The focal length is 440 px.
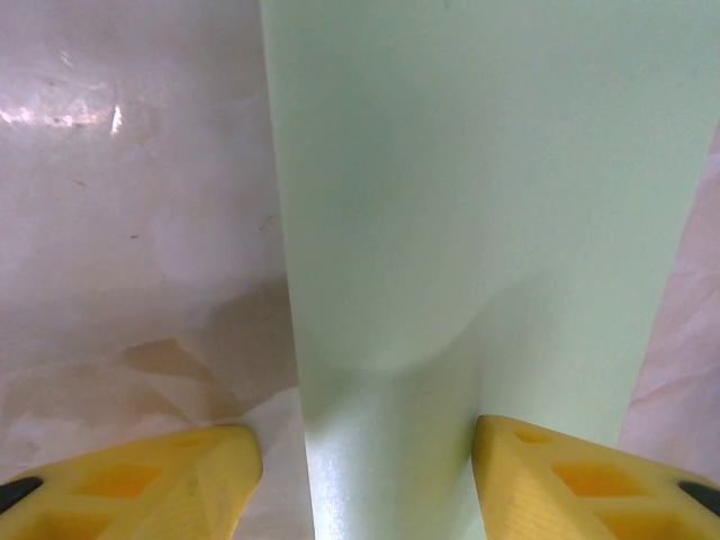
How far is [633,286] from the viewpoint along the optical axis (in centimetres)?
9.9

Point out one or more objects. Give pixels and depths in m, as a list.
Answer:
- paper (473,192): 0.076 m

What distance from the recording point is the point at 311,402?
0.087 m

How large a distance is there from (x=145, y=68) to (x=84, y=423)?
0.060m

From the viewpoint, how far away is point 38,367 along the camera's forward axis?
7.0 centimetres

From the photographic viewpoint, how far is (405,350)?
3.29 inches

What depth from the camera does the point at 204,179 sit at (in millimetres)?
65

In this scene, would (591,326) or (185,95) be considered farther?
(591,326)

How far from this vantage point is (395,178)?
71 mm

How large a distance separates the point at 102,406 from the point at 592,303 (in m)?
0.100

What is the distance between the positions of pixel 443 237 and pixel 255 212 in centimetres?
3.2

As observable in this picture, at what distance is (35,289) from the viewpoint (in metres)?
0.065

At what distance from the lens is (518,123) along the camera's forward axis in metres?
0.073

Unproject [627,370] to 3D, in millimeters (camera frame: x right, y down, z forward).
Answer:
(70, 25, 112)

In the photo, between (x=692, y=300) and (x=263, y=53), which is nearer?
(x=263, y=53)

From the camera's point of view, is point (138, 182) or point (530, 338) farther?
point (530, 338)

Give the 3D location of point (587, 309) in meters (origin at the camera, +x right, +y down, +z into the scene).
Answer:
(0.052, 0.008, 0.097)

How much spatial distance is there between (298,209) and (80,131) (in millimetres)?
31
